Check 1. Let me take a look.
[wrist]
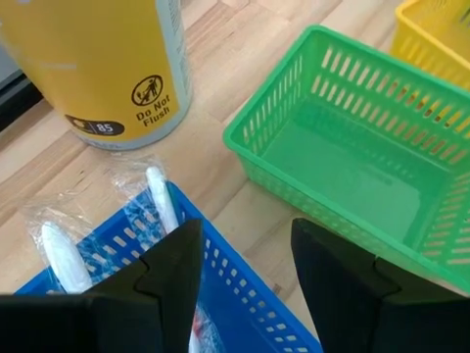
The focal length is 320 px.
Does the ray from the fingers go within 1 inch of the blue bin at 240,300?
Nope.
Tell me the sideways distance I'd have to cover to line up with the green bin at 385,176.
4.3 inches to the right.
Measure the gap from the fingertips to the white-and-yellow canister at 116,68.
4.6 inches.
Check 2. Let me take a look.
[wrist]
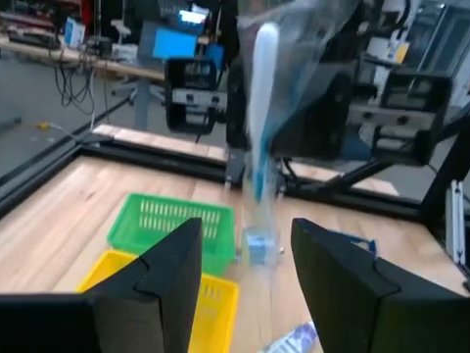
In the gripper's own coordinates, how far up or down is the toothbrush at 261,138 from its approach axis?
0.9 inches up.
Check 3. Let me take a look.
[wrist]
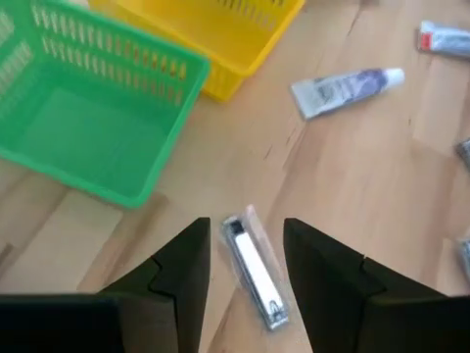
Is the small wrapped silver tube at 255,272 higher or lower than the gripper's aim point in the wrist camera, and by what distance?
3.1 inches down.
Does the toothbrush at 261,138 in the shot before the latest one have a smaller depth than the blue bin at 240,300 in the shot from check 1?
Yep.
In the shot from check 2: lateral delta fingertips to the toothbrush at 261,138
0.4 inches to the right.
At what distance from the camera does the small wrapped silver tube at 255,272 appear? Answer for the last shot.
8.5 inches.
